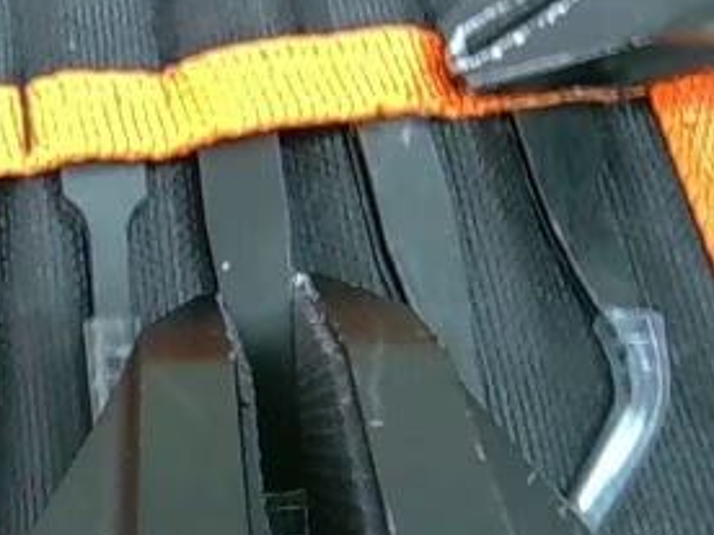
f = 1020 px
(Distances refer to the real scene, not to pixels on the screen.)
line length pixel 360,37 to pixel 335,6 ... 5 mm.
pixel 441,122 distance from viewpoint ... 113 mm.
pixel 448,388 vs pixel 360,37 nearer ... Pixel 448,388.
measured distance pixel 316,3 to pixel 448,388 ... 53 mm.
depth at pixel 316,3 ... 112 mm.
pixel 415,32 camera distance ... 114 mm.
